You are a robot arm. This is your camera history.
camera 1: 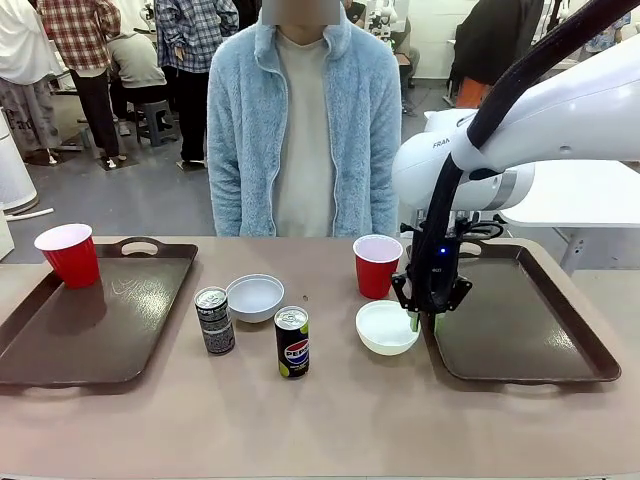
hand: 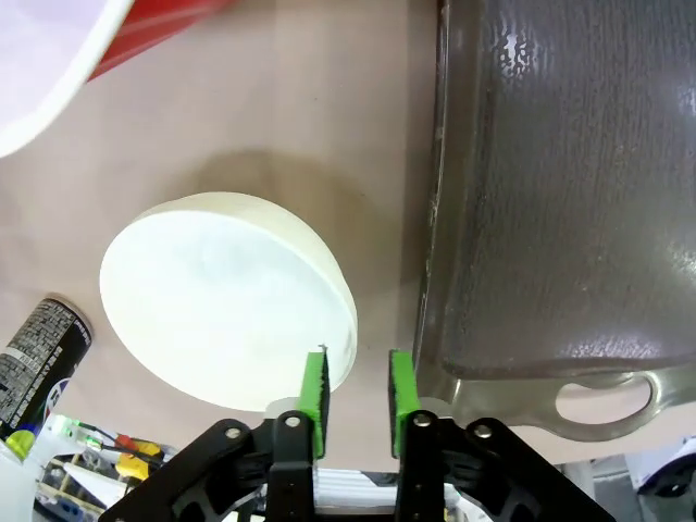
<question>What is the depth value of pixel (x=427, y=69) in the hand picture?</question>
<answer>13.2cm</answer>
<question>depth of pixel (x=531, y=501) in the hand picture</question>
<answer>7.0cm</answer>
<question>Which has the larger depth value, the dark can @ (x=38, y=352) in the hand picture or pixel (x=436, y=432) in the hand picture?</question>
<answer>The dark can @ (x=38, y=352) in the hand picture</answer>
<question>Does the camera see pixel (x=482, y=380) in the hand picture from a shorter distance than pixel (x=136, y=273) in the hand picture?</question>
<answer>No</answer>
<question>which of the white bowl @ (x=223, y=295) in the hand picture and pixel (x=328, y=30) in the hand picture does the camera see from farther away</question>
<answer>The white bowl @ (x=223, y=295) in the hand picture</answer>
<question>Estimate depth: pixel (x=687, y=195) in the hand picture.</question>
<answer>14.2cm</answer>
